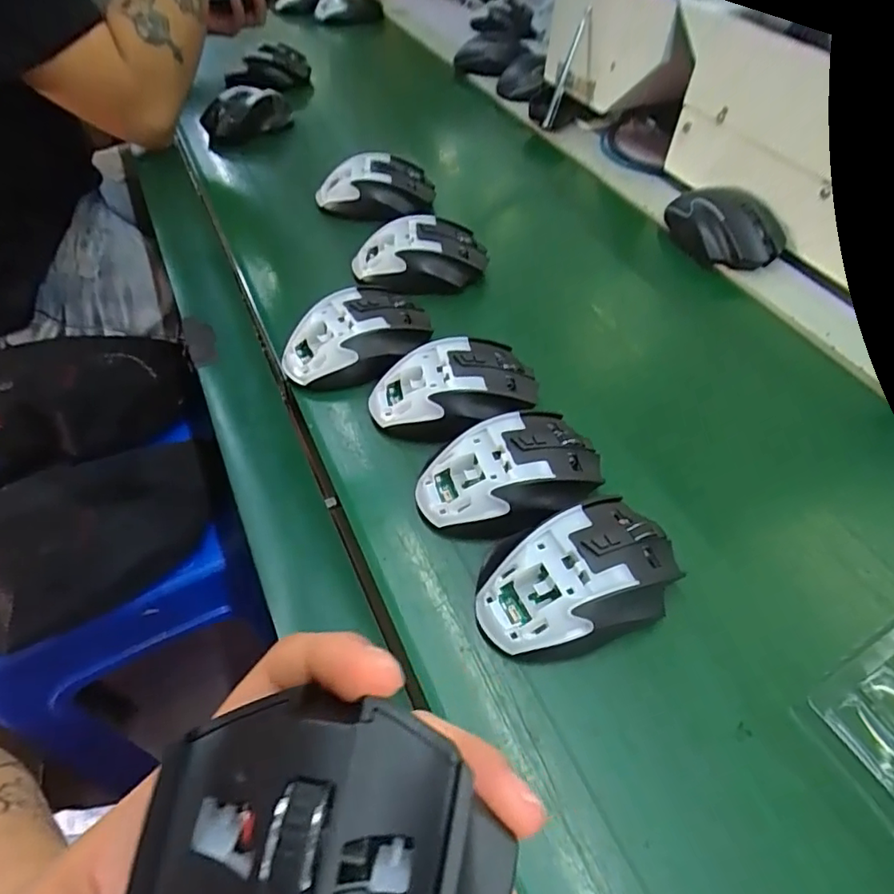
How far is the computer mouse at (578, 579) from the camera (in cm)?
30.6
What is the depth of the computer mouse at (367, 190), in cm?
56.7
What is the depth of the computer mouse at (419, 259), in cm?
49.2
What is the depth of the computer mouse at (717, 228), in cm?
51.8
